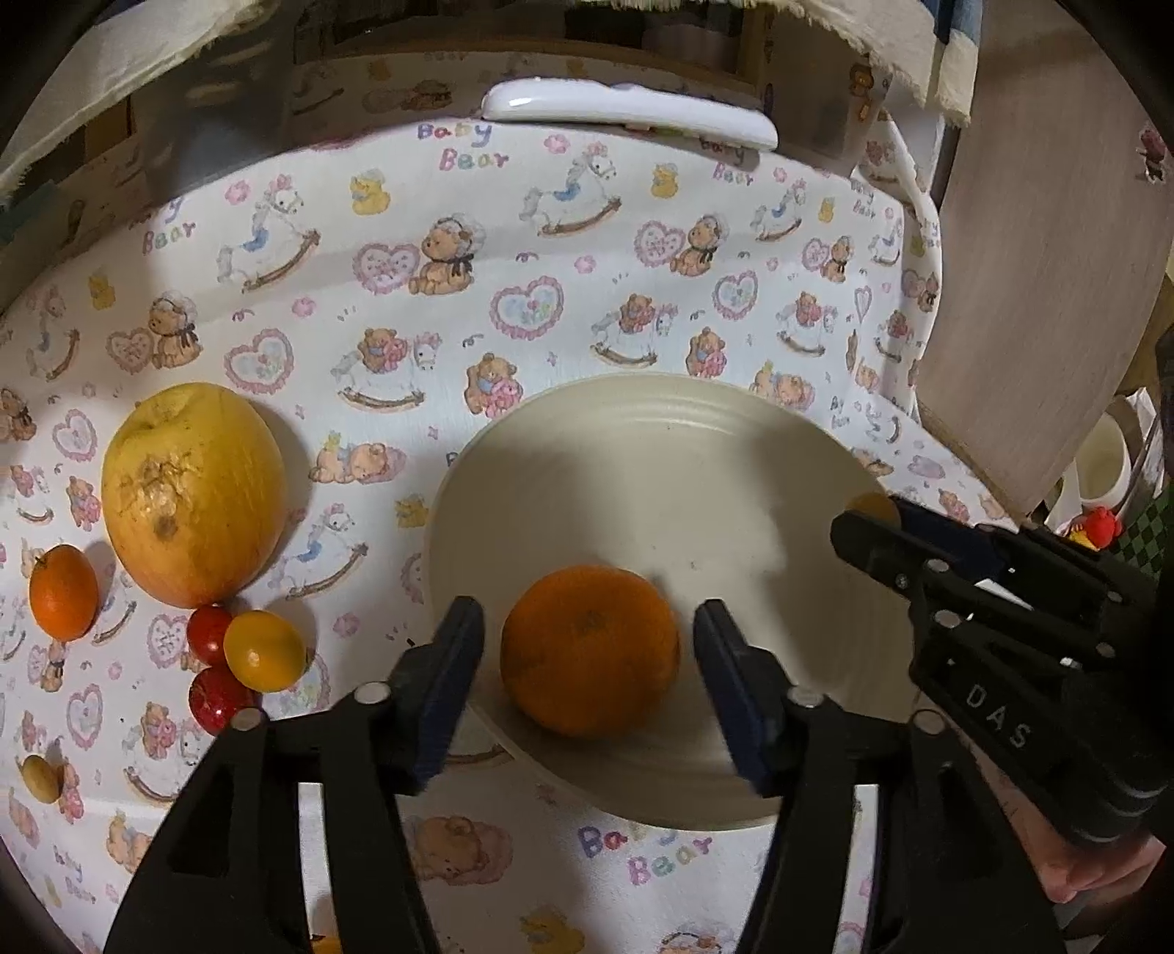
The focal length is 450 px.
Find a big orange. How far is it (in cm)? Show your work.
Position in the image: (588, 641)
Edges: (500, 652), (679, 652)
Span in the image = 679 - 500 = 179 px
Physical span ≈ 4.4 cm
Distance = focal length * physical span / span in the image = 450 * 4.4 / 179 = 11.1 cm
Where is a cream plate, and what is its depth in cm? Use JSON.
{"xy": [703, 488], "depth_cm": 19.6}
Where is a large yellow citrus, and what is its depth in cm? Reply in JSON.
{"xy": [197, 452], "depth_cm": 10.9}
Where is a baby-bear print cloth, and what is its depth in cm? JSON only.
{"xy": [385, 289], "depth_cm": 16.8}
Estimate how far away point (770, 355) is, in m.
0.274
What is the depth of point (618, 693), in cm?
9.8
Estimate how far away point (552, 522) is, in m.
0.176
